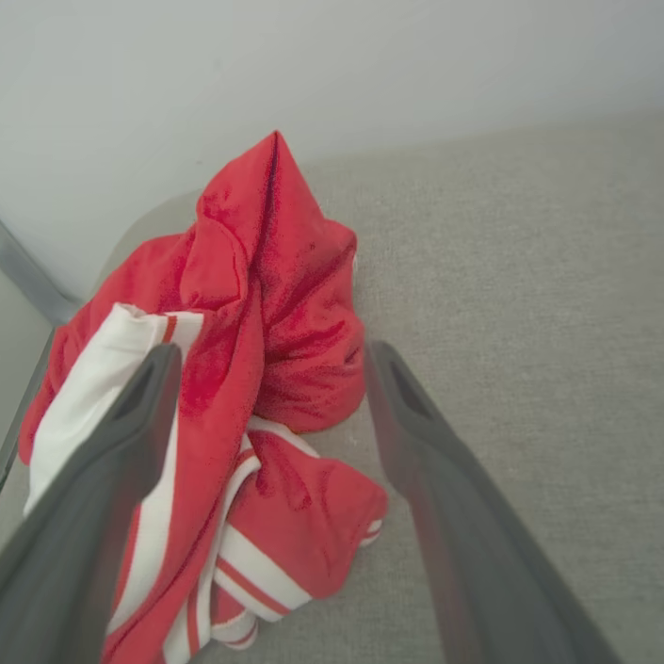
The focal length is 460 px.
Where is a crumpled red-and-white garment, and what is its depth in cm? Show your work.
Location: (293, 283)
Edges: (148, 240), (285, 615)
Size in the image = sqrt((285 - 148)^2 + (615 - 240)^2) = 399 px
Actual size ≈ 18.5 cm
Distance = focal length * actual size / size in the image = 460 * 18.5 / 399 = 21.3 cm
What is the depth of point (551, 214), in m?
0.278
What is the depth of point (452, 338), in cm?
23.7
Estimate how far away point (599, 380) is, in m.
0.202
